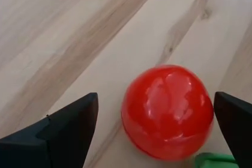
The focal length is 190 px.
the round red food @ x=167, y=111 real width (centimetres): 5
depth reading for the round red food @ x=167, y=111 (centimetres): 9
